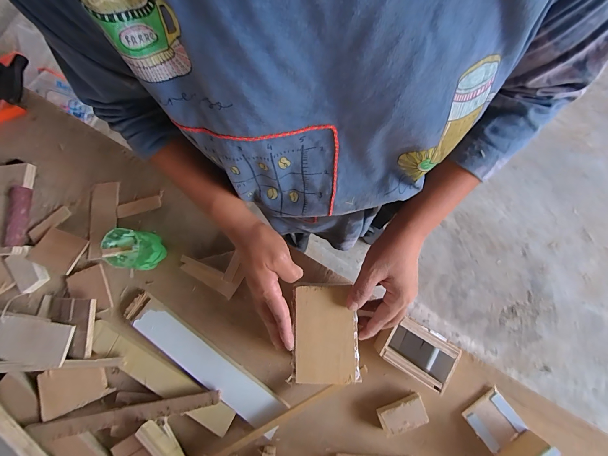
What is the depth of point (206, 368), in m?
0.40
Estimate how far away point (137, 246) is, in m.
0.40
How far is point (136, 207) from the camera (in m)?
0.48
